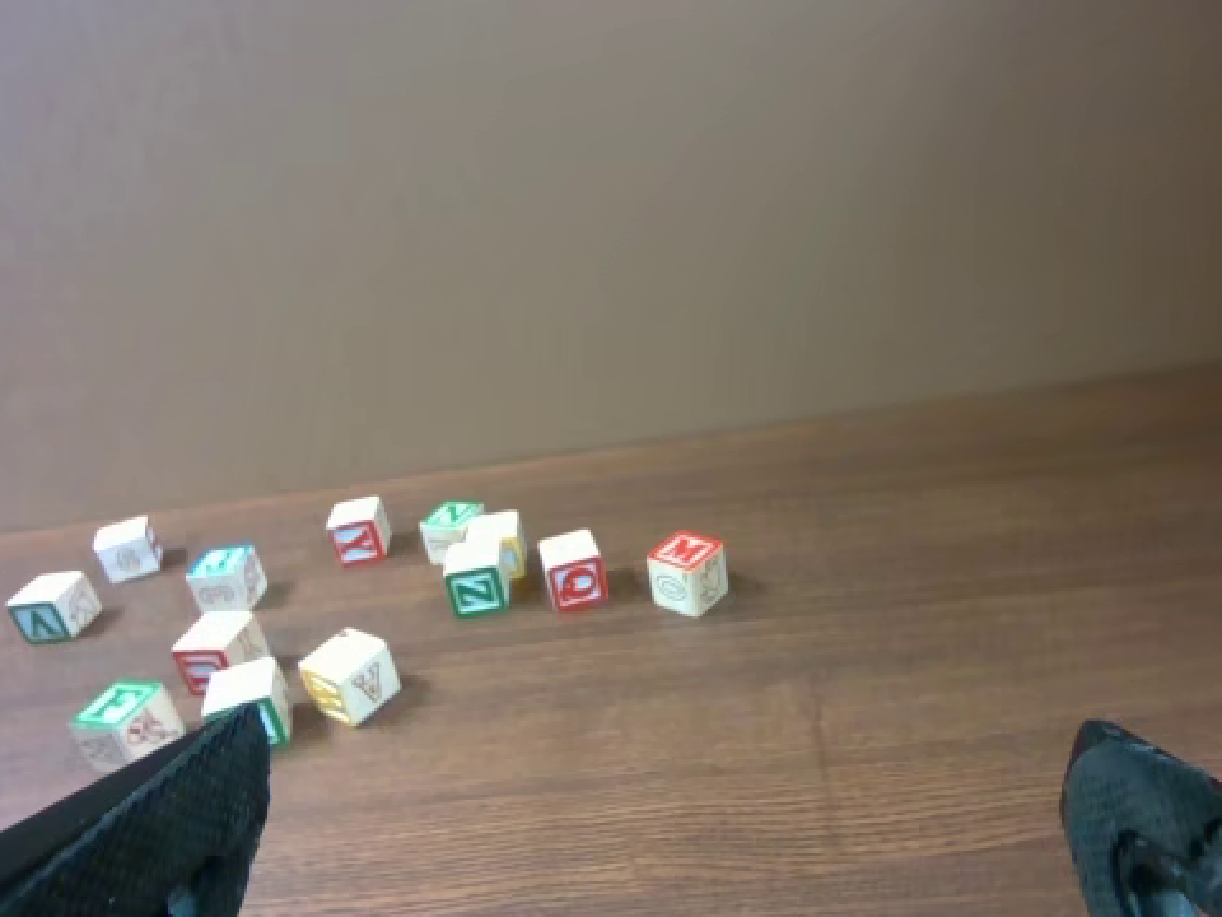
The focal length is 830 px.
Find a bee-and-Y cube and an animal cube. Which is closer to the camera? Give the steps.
Bee-and-Y cube: at (54, 607), depth ≈ 48.2 cm
Animal cube: at (350, 673), depth ≈ 38.1 cm
Depths: 38.1 < 48.2
Closer: animal cube
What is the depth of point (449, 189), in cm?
55.8
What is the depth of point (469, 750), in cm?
36.5
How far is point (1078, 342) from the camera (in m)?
0.63
